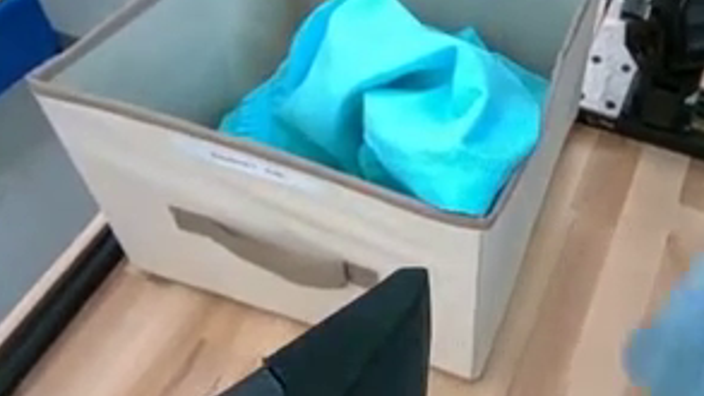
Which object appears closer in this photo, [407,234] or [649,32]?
[407,234]

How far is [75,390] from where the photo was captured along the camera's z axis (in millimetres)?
597

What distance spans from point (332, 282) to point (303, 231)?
0.158 feet

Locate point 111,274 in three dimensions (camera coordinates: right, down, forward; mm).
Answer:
(-182, 59, 656)

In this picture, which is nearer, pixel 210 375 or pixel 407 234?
pixel 407 234

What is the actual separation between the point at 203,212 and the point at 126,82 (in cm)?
10.5

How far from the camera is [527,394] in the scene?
0.56 metres

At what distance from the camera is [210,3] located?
621mm

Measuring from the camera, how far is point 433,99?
0.44m

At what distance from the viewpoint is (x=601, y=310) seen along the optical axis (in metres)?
0.59

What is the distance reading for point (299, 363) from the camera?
0.08m

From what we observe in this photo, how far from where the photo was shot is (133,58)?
563mm

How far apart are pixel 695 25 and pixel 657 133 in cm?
14.0

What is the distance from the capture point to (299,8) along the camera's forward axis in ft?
2.36

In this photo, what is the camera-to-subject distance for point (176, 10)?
0.59m

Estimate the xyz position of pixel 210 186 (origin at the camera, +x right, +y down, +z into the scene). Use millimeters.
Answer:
(-84, -8, 505)

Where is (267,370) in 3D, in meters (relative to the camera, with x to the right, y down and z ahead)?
(-0.008, 0.017, 0.078)

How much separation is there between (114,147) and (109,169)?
32 millimetres

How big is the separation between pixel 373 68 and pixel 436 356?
213 millimetres
